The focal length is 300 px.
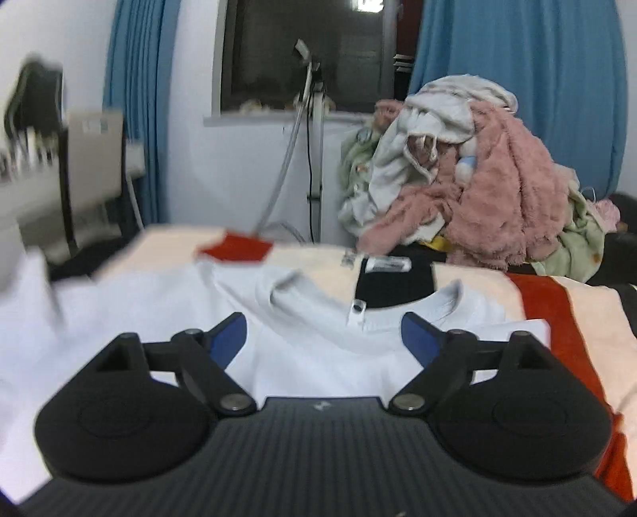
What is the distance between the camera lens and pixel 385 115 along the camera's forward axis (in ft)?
3.249

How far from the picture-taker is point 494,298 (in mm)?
299

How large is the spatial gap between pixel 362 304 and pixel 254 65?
1.540m

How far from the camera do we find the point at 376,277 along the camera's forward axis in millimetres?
341

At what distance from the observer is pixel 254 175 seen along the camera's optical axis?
148.3cm

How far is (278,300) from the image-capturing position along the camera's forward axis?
0.287 metres

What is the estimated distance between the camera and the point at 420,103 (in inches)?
34.94

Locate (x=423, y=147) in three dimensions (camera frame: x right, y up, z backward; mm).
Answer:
(306, 304, -839)

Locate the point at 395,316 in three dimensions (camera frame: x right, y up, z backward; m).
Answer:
(0.071, -0.069, -0.281)

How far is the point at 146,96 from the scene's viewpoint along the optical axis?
127.7cm

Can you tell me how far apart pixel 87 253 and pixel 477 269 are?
531mm

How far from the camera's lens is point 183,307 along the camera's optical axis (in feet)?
0.842

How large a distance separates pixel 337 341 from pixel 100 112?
3.764ft

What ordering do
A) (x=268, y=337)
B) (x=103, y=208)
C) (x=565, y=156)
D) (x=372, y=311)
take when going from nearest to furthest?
1. (x=268, y=337)
2. (x=372, y=311)
3. (x=565, y=156)
4. (x=103, y=208)

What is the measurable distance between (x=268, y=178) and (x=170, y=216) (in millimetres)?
686

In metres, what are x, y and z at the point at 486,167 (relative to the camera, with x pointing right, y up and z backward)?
(0.466, 0.229, -0.739)

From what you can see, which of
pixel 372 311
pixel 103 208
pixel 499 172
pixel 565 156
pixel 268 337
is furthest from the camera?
pixel 103 208

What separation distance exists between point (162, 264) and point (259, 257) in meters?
0.122

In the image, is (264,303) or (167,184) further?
(167,184)

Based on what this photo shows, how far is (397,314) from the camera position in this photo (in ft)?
0.928

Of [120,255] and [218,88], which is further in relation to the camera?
[218,88]

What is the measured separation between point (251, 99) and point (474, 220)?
1.276 meters

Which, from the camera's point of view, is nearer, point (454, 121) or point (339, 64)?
point (454, 121)
